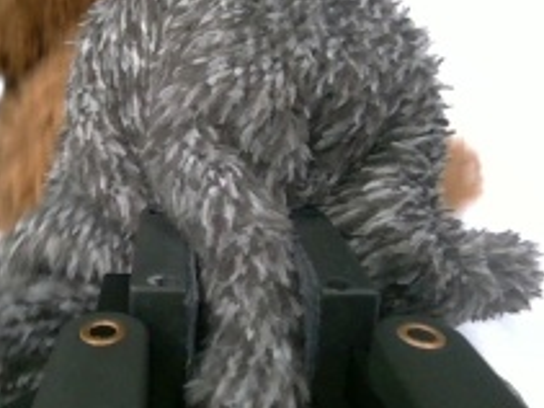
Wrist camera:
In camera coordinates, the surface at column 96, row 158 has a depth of 0.100 m.
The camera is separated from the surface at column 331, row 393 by 0.079 m.
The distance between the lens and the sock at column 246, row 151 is 0.092 m.
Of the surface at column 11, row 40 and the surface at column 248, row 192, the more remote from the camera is the surface at column 11, row 40.
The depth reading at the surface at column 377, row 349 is 0.072 m.
